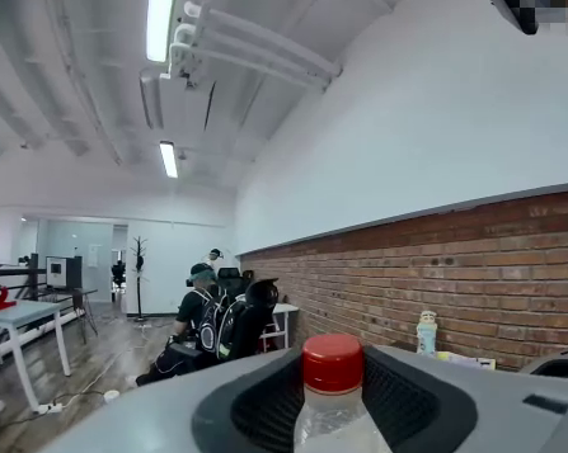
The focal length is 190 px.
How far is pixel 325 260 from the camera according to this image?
1531mm

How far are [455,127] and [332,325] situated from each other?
1499 mm

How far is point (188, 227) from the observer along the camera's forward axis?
456.2 centimetres

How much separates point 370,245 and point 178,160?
140.62 inches

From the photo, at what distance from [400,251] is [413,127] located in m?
0.662

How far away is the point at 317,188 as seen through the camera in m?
1.533

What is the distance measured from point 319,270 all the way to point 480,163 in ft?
4.466

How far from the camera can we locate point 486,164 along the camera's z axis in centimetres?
46.5

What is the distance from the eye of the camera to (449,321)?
590mm

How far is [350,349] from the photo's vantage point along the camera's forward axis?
0.263 feet

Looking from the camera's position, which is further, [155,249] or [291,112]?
[155,249]

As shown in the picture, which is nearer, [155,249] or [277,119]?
[277,119]

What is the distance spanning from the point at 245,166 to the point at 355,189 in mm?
3265

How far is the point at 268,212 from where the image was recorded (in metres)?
2.570

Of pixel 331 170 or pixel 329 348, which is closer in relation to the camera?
pixel 329 348

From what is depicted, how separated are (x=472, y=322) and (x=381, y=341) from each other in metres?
0.552

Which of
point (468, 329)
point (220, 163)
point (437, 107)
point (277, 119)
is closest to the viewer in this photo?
point (468, 329)

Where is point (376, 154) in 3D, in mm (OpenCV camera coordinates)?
(509, -431, 996)

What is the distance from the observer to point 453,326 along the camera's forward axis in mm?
568

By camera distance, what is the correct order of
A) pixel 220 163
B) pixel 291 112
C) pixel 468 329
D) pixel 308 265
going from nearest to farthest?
1. pixel 468 329
2. pixel 308 265
3. pixel 291 112
4. pixel 220 163

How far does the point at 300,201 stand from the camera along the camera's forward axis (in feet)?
5.817

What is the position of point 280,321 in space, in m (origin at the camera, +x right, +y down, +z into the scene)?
(-0.068, 0.976, 1.850)

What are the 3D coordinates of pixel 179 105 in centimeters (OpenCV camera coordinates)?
(-131.6, -148.2, 216.6)
